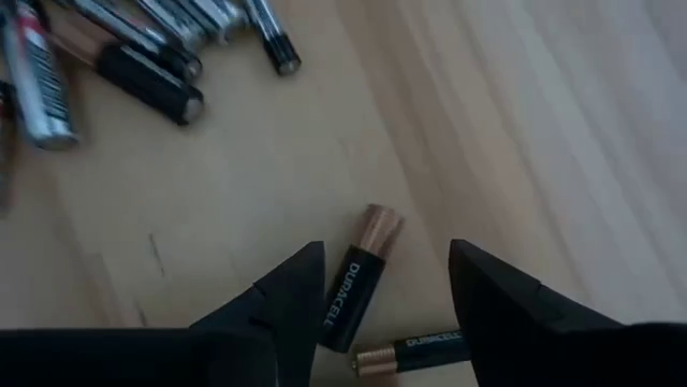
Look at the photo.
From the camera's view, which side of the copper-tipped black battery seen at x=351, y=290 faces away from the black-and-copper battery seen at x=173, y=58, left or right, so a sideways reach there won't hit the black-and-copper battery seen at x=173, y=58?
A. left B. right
B
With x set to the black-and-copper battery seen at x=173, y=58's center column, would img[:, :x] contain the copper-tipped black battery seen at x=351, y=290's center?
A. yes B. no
B
